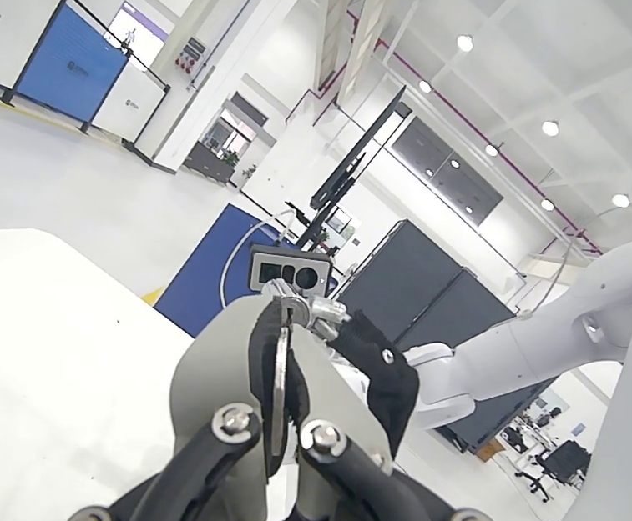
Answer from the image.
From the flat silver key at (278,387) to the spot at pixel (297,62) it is 789 cm.
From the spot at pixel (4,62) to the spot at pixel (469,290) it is 484 cm.
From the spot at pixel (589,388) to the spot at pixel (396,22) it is 602 cm.
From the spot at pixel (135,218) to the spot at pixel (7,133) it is 111 cm.
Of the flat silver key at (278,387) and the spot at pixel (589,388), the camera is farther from the spot at pixel (589,388).
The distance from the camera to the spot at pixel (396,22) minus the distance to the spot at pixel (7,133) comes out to 348 cm.
